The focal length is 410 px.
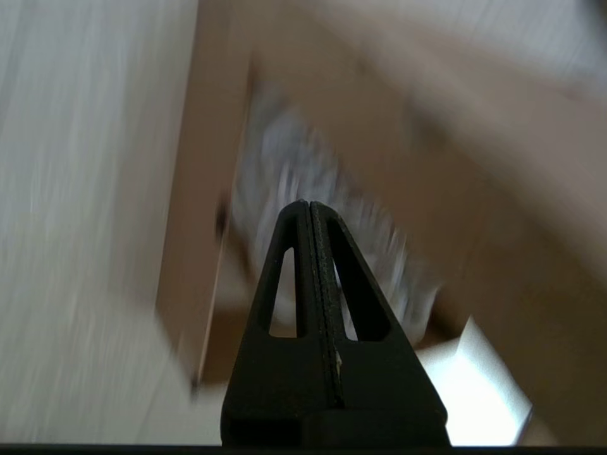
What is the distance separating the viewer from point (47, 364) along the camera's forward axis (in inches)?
12.80

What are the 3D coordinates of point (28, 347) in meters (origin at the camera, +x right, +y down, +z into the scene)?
(-0.221, 0.097, 0.311)

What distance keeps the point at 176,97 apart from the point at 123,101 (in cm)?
4.0

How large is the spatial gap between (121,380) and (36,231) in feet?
0.56

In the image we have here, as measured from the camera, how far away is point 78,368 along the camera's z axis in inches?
13.52

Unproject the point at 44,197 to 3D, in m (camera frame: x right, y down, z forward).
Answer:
(-0.186, -0.022, 0.280)

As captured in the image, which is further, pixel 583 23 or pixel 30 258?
pixel 583 23

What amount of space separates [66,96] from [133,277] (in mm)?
154

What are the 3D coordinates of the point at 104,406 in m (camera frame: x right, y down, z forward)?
(-0.190, 0.171, 0.374)

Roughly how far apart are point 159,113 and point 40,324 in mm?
193

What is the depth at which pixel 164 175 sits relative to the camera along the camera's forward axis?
32.6 cm

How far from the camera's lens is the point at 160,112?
1.009ft

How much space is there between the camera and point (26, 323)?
0.30 metres

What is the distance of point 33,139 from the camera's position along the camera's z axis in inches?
10.36

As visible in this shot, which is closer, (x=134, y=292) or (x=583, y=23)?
(x=134, y=292)

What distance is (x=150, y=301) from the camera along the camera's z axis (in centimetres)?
36.3

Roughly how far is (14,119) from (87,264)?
0.392 feet

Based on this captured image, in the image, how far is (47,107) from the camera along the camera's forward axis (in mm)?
261

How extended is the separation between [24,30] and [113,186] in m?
0.12

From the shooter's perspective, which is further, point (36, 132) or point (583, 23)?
point (583, 23)

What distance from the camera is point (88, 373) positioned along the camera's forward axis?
35.1cm
